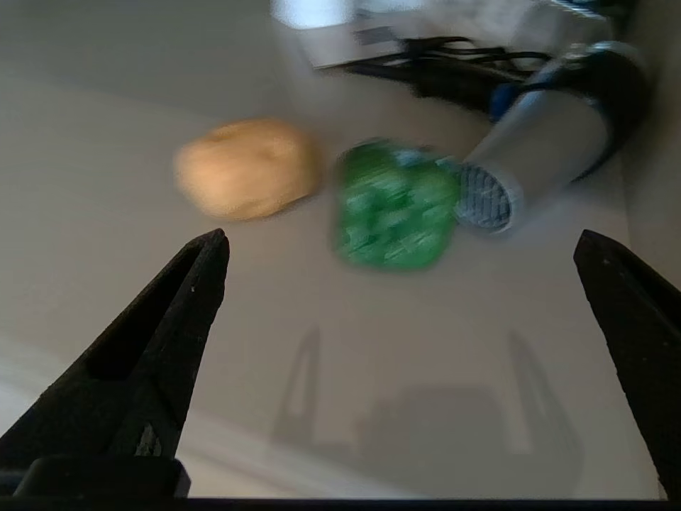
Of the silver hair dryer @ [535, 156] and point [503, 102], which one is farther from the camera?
point [503, 102]
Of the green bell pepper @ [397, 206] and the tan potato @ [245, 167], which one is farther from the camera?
the tan potato
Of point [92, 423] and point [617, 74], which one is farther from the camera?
point [617, 74]
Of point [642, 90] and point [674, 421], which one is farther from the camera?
point [642, 90]
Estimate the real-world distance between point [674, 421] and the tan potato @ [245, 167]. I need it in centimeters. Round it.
25 cm
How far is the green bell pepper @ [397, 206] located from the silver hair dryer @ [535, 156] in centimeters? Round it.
11 cm
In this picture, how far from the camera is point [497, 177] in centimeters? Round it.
27 cm
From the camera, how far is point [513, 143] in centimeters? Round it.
28 cm
